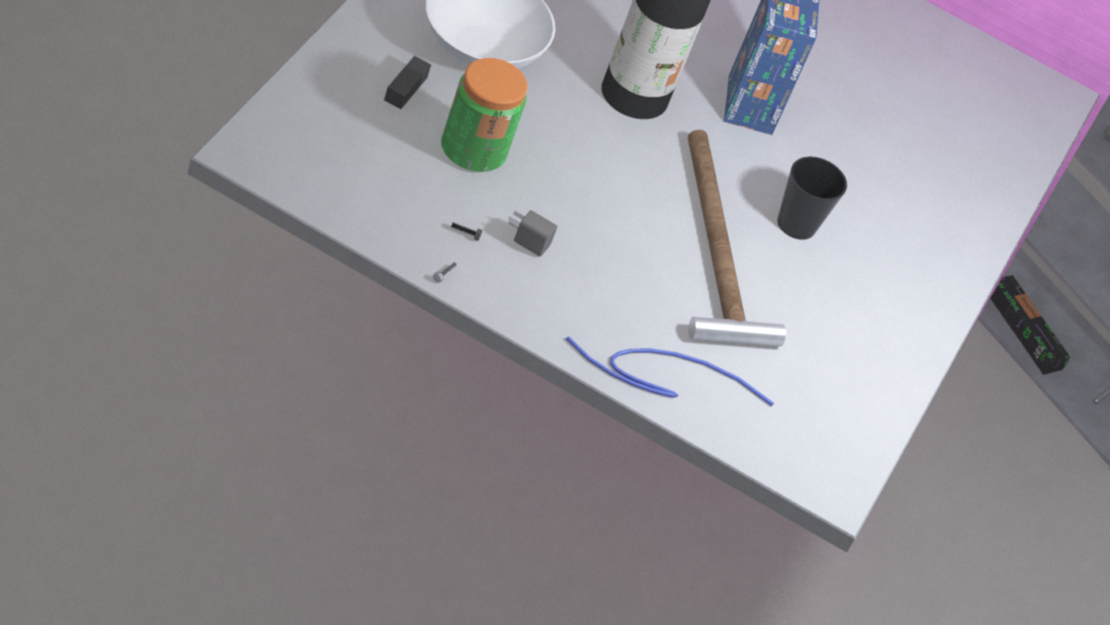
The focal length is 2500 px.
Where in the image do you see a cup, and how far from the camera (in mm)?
(809, 196), 2972 mm

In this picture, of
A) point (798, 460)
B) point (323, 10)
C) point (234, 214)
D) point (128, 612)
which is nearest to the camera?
point (798, 460)

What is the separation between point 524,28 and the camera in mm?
3136

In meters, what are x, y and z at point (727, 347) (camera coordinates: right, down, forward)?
(0.200, 0.041, 2.893)

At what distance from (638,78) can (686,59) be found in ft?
0.208

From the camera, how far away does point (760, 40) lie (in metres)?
3.039

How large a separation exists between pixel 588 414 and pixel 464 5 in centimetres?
100.2

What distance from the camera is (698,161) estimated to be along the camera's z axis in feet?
10.018

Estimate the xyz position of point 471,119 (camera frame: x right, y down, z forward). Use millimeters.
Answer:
(-97, -225, 2910)

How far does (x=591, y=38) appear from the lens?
318.4 cm

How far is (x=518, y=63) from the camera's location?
3041 millimetres

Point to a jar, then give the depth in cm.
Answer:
(484, 115), 289.8 cm

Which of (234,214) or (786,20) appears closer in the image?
(786,20)

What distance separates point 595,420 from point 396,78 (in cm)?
107.8

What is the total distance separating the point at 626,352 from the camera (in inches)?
111.91

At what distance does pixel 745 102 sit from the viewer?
3116mm

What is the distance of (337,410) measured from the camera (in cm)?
383.5

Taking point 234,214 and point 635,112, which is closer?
point 635,112

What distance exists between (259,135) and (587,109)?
42.5cm
